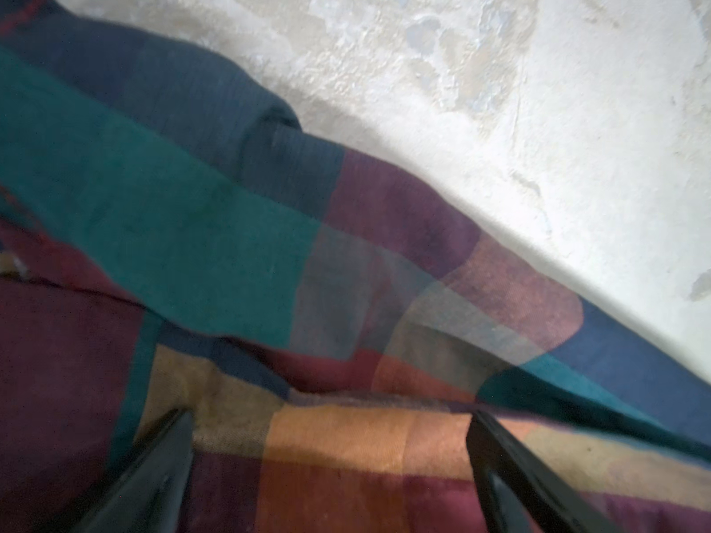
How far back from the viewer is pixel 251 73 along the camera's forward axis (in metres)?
0.095

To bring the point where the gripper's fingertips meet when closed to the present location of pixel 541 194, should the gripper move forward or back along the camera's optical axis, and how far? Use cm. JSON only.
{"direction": "forward", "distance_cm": 4.4}

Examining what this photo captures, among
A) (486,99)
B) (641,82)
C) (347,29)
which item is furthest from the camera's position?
(641,82)

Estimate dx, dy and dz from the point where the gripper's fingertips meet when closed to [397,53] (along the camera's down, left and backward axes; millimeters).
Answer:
(-122, -25, -16)

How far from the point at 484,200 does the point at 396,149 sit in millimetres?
44

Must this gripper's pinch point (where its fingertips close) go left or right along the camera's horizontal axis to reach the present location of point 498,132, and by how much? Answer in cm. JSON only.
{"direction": "right", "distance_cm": 6.9}

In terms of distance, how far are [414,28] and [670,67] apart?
0.136m

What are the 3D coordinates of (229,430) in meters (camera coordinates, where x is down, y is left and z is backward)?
(0.045, 0.037, -0.086)

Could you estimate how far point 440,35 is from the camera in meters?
0.115

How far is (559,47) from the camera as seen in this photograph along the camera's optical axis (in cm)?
13.4

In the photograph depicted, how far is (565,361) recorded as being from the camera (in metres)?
0.121

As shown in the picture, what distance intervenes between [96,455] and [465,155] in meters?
0.150

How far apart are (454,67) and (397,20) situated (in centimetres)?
2.8

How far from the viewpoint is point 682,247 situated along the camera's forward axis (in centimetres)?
17.2

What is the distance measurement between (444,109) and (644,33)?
112 millimetres

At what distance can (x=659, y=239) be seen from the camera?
6.53 inches

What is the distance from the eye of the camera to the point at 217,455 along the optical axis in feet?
0.278

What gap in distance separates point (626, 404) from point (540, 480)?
0.282 feet

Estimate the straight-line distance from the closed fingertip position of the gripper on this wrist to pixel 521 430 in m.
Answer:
0.077

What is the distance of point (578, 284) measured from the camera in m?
0.151

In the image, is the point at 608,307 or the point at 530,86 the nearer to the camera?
the point at 530,86

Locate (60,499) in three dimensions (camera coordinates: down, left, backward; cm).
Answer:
(5.3, 7.2, -6.7)

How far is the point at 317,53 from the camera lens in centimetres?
10.1

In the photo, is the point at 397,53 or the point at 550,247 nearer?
the point at 397,53

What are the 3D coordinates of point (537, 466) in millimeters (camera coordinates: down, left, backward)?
(45, -43, -78)

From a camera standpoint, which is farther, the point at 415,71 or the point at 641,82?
the point at 641,82

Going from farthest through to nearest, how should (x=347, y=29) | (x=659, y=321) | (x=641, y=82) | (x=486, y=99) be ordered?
(x=659, y=321) → (x=641, y=82) → (x=486, y=99) → (x=347, y=29)
